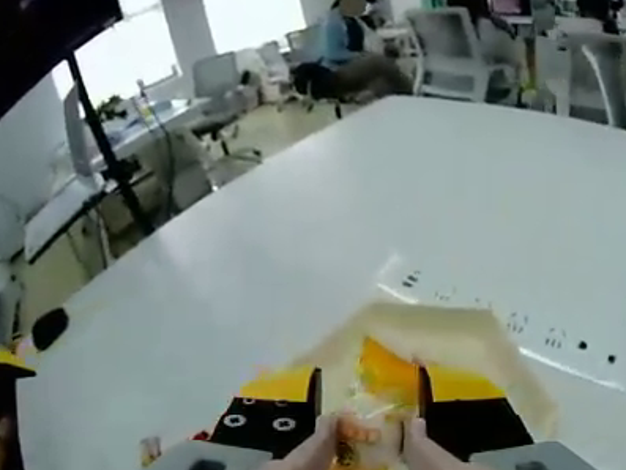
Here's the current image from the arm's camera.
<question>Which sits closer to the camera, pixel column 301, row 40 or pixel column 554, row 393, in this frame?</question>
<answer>pixel column 554, row 393</answer>
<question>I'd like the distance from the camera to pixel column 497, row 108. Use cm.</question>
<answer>68.9</answer>
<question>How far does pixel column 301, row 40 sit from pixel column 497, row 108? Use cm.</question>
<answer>393.4</answer>
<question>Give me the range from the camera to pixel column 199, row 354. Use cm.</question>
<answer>35.6</answer>
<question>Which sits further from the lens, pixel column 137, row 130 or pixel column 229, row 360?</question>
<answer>pixel column 137, row 130</answer>
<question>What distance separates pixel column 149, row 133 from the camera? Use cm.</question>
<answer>181.9</answer>
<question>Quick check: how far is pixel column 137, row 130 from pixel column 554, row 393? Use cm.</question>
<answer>230.6</answer>
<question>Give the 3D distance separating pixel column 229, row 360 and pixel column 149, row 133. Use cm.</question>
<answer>189.7</answer>
